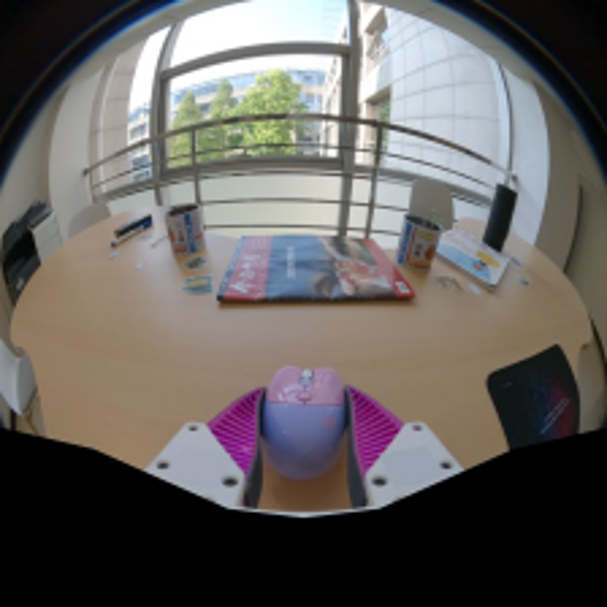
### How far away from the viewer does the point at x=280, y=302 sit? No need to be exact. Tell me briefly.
Roughly 31 cm from the viewpoint.

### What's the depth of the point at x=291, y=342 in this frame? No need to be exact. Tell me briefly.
Approximately 26 cm.

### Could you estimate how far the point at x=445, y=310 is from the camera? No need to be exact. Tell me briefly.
I'd say 31 cm.

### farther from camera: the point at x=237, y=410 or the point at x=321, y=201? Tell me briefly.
the point at x=321, y=201

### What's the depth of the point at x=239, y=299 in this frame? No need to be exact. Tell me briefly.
Somewhere near 31 cm.

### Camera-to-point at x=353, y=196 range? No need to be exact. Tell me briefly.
Its depth is about 160 cm.

